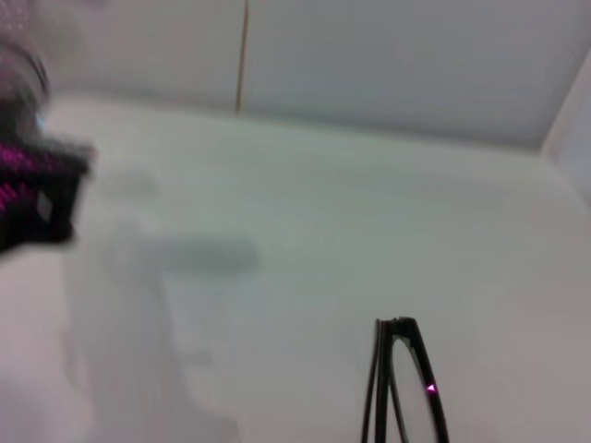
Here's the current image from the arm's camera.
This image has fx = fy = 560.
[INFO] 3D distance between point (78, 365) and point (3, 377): 4.2 cm
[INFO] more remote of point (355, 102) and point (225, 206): point (355, 102)
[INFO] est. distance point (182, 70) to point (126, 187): 21.4 cm
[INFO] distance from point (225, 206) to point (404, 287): 19.1 cm
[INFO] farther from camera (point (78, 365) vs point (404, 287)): point (404, 287)
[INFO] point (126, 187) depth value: 55.2 cm
